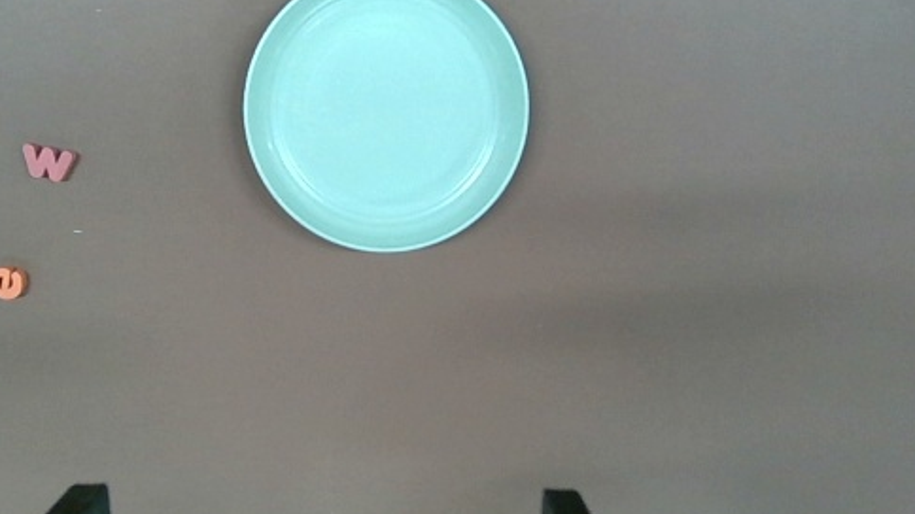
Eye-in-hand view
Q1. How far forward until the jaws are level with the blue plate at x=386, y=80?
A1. Around 37.5 cm forward.

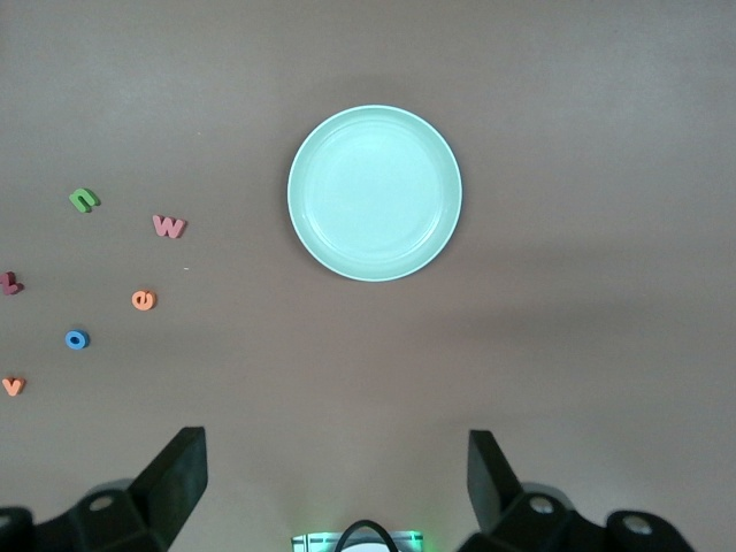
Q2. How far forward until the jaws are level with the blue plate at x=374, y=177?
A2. Around 37.4 cm forward.

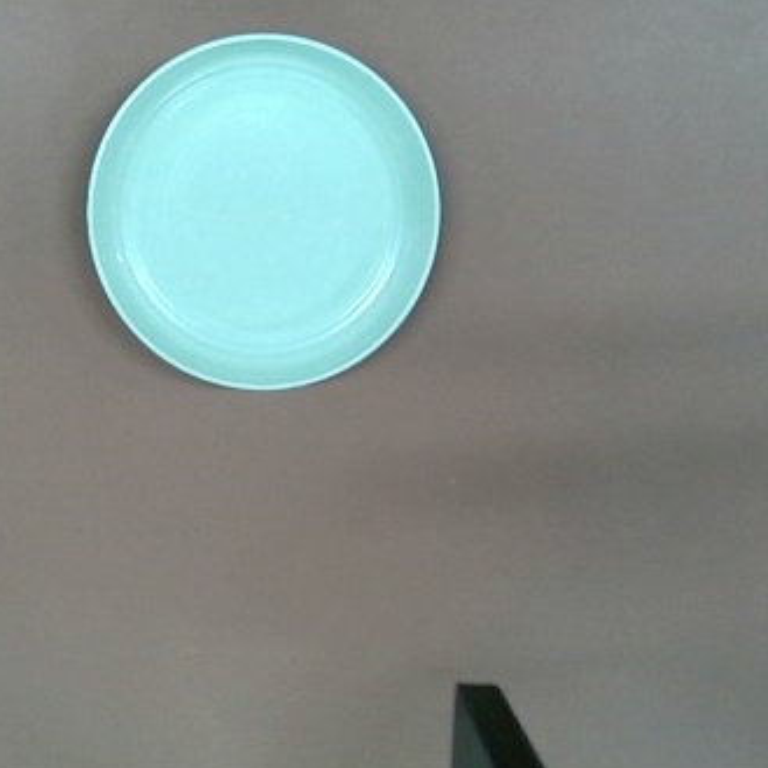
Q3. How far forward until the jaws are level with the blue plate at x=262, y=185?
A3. Around 37.6 cm forward.

